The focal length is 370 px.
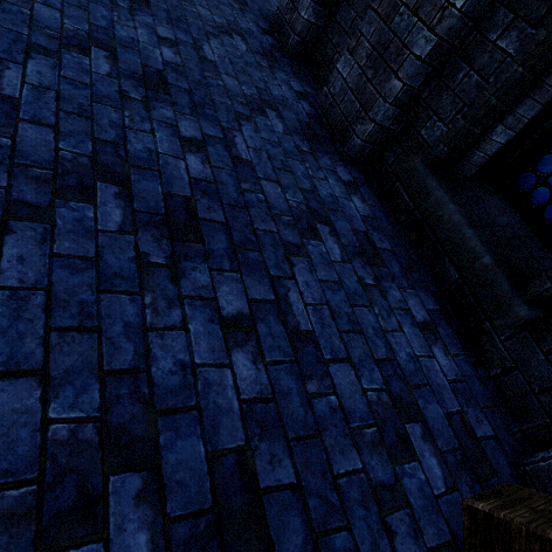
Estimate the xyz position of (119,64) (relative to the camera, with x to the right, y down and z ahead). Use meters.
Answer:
(-1.18, -1.57, 2.89)

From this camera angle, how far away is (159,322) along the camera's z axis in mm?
1675

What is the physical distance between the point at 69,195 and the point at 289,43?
4076 mm

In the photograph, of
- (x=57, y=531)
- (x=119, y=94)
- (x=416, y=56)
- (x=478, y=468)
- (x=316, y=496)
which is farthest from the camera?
(x=416, y=56)

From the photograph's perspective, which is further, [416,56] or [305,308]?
[416,56]

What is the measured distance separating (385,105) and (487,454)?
2.85 m

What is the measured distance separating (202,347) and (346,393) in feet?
2.63

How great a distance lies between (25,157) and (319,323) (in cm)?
179

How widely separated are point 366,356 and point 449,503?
83cm

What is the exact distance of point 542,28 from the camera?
2412mm

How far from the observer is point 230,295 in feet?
6.51

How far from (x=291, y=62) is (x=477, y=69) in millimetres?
2500

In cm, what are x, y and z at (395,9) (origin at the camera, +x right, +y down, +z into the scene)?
(102, -226, 342)

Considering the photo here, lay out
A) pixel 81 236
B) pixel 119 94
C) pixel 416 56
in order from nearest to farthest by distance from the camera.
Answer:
1. pixel 81 236
2. pixel 119 94
3. pixel 416 56

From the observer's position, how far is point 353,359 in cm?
212

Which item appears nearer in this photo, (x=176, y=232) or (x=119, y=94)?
(x=176, y=232)

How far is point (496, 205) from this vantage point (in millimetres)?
3000

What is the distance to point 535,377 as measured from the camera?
96.4 inches

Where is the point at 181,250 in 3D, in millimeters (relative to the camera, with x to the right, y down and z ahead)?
(-511, -129, 2014)

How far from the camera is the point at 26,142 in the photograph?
6.45 feet

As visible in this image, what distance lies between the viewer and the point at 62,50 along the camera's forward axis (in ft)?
8.66

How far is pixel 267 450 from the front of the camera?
154 cm

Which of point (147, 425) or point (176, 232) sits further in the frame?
point (176, 232)
